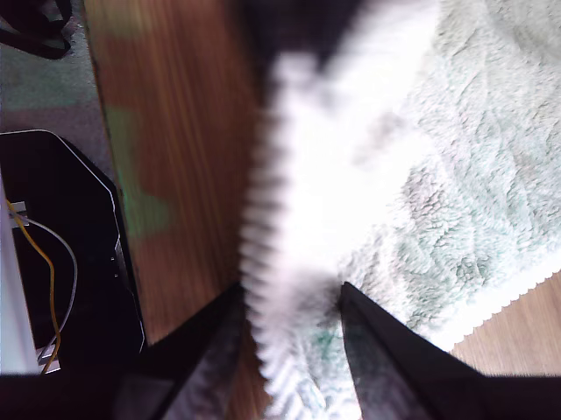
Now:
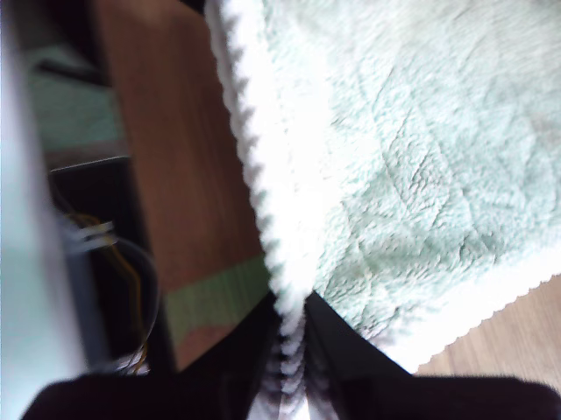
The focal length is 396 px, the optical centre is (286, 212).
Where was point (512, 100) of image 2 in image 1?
[498, 135]
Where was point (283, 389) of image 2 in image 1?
moved
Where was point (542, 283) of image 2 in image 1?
[512, 301]
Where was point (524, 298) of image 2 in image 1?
[497, 313]
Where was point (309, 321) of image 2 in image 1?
on the gripper
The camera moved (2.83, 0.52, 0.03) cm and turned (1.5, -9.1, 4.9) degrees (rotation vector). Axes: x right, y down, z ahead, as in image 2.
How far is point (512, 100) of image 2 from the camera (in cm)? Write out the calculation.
Same point in image 1: (498, 135)
Lens distortion: small
Without the rotation = (498, 135) rotated by (-1.5, 9.1, -4.9) degrees = (578, 116)
Shift in x = 578 − 512 = 66 px
Pixels from centre = 578 − 286 = 292 px
Depth = (focal length × move right − pixels from centre × move ahead) / shift = (396 × 2.83 − 292 × 0.03) / 66 = (1120.68 − 8.76) / 66 = 1111.92 / 66 = 16.8 cm
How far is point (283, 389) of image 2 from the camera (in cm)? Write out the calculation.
Same point in image 1: it moved, so can't triangulate
Depth by eye ≈ 10.6 cm
